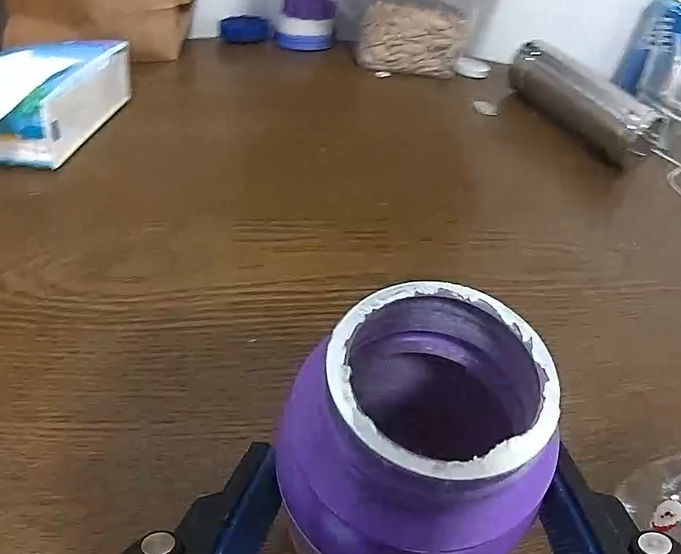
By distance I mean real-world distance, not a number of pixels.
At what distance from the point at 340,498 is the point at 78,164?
11.36 inches

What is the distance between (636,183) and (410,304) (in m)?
0.372

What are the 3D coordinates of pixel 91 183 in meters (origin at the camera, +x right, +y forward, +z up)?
(-0.155, 0.266, 0.060)

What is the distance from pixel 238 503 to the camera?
88 millimetres

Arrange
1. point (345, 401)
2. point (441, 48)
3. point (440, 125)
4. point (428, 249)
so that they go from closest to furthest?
1. point (345, 401)
2. point (428, 249)
3. point (440, 125)
4. point (441, 48)

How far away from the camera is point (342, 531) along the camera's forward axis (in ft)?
0.263

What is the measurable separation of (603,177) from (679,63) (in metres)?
0.284

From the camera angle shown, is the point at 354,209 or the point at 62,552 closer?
the point at 62,552

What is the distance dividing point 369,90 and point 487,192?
0.500 feet

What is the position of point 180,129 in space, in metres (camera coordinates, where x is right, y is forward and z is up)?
(-0.114, 0.315, 0.105)

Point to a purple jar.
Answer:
(417, 454)

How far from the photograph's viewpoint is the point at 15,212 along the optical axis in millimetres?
243

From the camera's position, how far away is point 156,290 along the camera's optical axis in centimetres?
21.4

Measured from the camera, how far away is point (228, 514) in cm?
8.4

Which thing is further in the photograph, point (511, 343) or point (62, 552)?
point (62, 552)

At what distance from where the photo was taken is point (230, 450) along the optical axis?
16.6cm

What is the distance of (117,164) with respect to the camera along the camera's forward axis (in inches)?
11.06

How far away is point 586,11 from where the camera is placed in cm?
46.6
